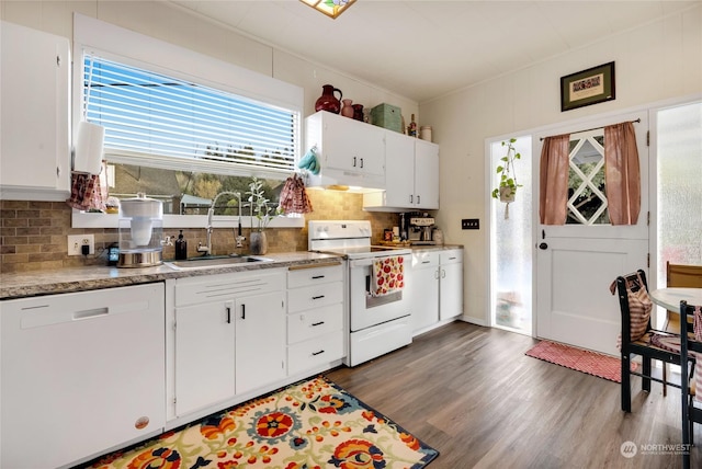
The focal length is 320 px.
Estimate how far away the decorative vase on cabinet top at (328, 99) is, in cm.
305.1
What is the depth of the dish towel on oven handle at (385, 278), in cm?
280.5
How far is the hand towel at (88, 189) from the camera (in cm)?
193.0
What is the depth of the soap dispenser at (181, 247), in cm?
233.2
